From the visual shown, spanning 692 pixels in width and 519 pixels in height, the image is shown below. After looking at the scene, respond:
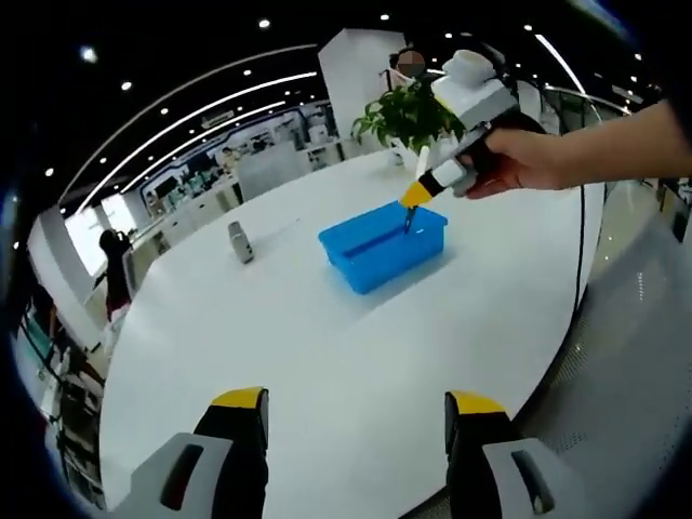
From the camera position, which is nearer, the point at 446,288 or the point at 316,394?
the point at 316,394

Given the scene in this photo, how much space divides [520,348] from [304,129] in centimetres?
515.0

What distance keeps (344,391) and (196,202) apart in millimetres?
2700

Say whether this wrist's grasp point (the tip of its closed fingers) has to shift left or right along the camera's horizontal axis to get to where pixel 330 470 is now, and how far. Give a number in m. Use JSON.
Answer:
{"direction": "left", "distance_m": 0.029}

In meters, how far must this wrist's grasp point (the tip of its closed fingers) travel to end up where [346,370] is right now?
0.122

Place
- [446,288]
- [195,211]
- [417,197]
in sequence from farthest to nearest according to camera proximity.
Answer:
[195,211] > [446,288] > [417,197]

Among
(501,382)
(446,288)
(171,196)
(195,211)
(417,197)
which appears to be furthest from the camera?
(171,196)

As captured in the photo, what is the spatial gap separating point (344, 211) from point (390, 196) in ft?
0.422

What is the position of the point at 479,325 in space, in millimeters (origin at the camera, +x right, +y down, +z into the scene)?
(137, 53, 230)

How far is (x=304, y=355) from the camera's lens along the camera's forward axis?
10.04 inches

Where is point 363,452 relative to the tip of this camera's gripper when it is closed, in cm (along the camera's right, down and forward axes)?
(0.1, 9.4, 4.4)

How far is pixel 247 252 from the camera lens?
17.46 inches

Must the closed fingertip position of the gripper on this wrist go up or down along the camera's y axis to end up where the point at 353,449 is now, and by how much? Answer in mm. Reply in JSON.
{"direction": "down", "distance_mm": 93}

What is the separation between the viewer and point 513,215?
384 millimetres

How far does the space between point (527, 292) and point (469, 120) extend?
222mm

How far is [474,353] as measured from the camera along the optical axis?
20.8 centimetres

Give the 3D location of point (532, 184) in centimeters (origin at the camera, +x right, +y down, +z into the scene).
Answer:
(17.9, -9.8, 16.9)

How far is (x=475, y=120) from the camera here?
15.1cm

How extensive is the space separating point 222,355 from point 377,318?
230mm

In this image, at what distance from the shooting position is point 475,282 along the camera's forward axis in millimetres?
280

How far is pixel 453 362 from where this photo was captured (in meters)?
0.207

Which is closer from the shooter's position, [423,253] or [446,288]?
[446,288]

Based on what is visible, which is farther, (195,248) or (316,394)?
(195,248)

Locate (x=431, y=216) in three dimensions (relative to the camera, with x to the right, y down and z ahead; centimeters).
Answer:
(11.5, -9.8, 33.6)

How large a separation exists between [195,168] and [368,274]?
555.0 cm

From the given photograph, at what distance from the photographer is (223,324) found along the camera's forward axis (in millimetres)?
324

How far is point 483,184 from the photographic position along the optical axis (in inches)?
8.45
